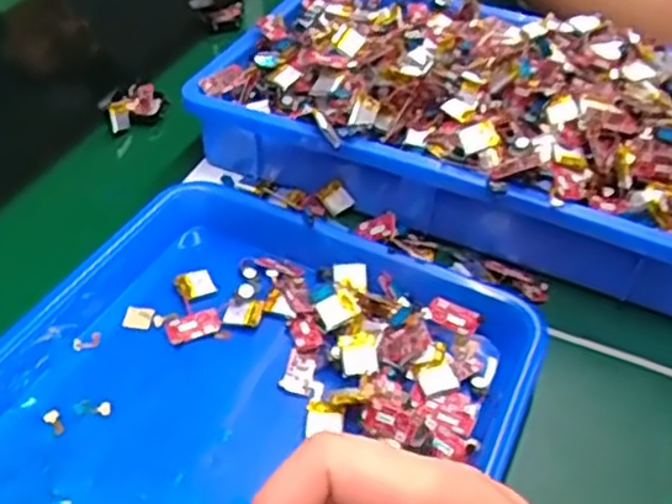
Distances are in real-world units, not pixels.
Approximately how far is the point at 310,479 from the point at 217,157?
356 millimetres

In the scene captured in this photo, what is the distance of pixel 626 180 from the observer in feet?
1.562

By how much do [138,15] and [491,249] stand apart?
0.994m

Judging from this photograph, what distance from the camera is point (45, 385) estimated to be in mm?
396

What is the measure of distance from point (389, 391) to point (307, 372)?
0.151ft

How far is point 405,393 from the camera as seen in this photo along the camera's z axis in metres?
0.411

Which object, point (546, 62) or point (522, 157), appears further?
point (546, 62)

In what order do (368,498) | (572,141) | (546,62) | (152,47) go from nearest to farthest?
(368,498) < (572,141) < (546,62) < (152,47)

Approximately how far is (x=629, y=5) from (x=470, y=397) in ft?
1.460

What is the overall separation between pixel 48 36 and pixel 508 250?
1097 millimetres

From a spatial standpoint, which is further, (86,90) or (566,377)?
(86,90)

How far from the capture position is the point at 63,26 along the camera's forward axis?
4.283 ft

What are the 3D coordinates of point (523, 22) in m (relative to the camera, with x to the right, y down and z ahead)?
(0.148, -0.182, 0.617)

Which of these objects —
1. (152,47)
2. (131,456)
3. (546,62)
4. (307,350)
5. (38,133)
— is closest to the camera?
(131,456)

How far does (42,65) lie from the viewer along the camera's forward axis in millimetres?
1361

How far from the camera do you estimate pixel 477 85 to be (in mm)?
518

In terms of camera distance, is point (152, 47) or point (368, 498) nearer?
point (368, 498)

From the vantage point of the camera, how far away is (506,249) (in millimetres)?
500

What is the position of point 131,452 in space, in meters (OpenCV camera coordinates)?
(-0.101, 0.099, 0.375)

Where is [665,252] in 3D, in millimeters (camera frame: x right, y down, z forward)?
(181, 0, 443)

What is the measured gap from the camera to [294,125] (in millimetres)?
489

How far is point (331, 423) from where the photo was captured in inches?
15.54

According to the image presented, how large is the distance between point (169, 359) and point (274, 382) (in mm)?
60
